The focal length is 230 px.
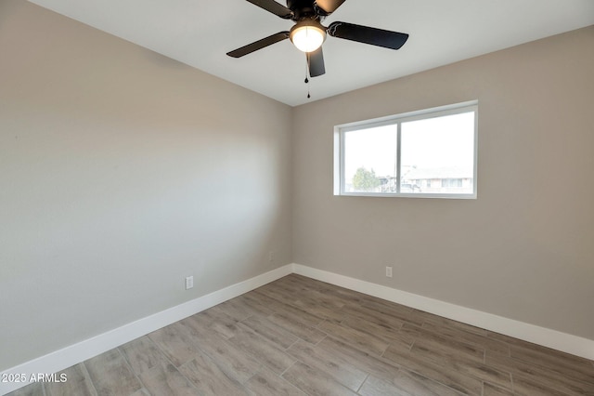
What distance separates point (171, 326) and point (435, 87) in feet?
11.5

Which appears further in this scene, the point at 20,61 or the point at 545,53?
the point at 545,53

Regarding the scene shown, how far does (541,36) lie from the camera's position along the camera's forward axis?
6.13ft

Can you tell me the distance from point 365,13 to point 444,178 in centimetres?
173

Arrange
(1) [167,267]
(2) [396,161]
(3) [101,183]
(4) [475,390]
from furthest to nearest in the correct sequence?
1. (2) [396,161]
2. (1) [167,267]
3. (3) [101,183]
4. (4) [475,390]

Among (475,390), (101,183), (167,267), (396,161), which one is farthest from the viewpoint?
(396,161)

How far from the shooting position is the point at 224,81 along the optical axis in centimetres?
266

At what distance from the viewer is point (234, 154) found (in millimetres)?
2803

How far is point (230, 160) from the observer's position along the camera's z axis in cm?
277

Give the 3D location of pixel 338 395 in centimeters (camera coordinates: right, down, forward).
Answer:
(26, 125, 147)

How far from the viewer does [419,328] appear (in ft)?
7.13

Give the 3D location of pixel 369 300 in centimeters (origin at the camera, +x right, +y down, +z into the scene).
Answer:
(85, 120, 272)

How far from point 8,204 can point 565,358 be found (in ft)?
13.4

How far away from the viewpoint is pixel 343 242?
3.09 m

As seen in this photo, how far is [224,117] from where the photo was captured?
2684mm

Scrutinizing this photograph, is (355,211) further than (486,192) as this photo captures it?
Yes

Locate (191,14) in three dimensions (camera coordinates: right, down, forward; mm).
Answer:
(-744, -1294, 1646)

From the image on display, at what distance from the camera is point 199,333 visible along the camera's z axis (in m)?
2.11

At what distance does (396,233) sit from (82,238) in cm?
291

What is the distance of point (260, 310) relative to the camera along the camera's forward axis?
98.3 inches

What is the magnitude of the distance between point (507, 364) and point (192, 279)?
276 centimetres

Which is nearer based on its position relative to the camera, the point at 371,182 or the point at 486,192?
the point at 486,192

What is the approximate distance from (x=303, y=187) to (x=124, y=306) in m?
2.42
